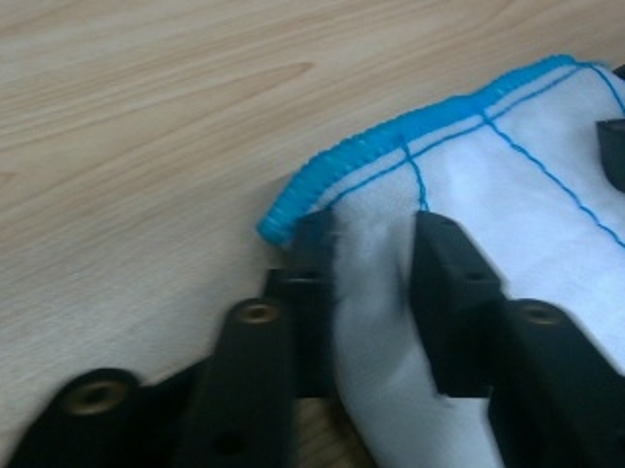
Q: what's the real distance pixel (157, 357) to pixel (182, 299)
A: 15 mm.
Q: I need to know which of pixel (182, 299) and pixel (426, 334) is farther from the camera.
A: Pixel (182, 299).
Q: Need the farther of pixel (69, 428) and pixel (508, 129) from the camera.
A: Pixel (508, 129).
Q: Is pixel (352, 242) out past 230 mm from the camera?
A: Nope.
Q: distance camera pixel (346, 416)
A: 86 mm.
Q: Report the depth value at pixel (157, 357).
A: 101 mm.
